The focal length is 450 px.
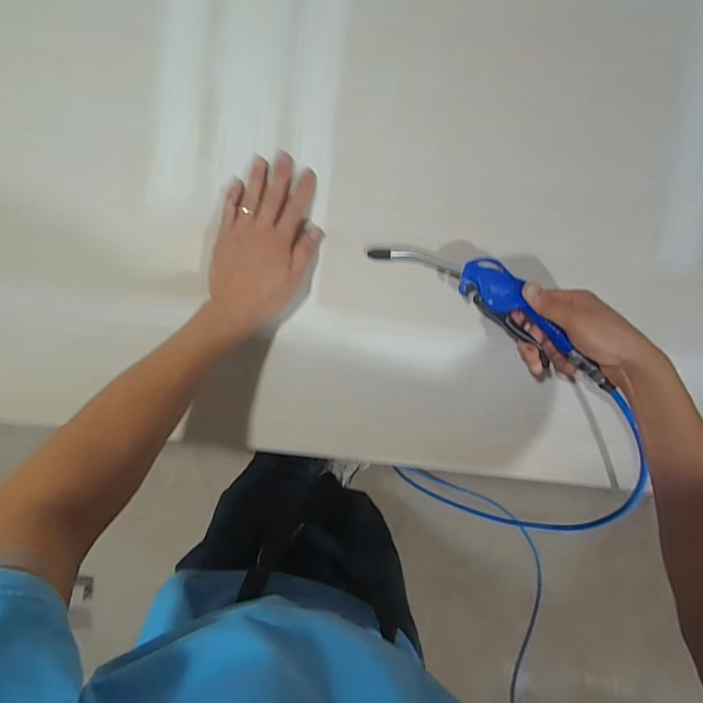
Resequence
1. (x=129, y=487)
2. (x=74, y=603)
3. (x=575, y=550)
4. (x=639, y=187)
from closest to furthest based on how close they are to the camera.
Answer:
(x=129, y=487), (x=639, y=187), (x=74, y=603), (x=575, y=550)

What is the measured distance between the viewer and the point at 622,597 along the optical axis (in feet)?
4.763

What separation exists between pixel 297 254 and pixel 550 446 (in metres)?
0.374

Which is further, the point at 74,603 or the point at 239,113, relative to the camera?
the point at 74,603

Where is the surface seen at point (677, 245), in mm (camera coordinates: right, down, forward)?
(398, -129, 554)

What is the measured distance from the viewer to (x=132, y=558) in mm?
1416

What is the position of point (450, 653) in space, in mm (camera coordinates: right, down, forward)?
(307, 937, 1409)

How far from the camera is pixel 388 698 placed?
298 mm

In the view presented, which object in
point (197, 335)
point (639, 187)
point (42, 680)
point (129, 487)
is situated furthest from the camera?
point (639, 187)

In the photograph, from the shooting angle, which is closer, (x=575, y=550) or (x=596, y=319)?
(x=596, y=319)

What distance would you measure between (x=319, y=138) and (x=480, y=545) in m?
1.344

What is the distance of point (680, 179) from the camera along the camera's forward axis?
54.5cm

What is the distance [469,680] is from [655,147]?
1533 mm

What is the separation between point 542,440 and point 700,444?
0.178 m

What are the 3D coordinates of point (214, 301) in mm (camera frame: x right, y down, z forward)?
(-144, -53, 477)

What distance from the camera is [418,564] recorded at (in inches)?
56.07

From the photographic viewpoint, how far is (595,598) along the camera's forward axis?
1.511 metres

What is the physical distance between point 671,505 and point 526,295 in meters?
0.228

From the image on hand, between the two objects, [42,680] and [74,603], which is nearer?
[42,680]

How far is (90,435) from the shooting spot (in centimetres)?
33.5

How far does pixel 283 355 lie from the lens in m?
0.536

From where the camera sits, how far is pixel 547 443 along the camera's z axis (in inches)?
21.44

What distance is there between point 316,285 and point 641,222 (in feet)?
1.203
